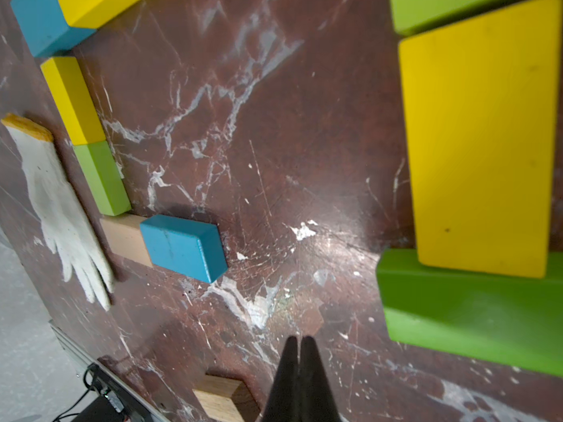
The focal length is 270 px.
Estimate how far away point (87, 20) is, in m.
0.136
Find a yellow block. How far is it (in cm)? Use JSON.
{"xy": [480, 69], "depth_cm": 6.1}
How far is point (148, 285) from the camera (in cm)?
24.3
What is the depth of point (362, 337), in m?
0.129
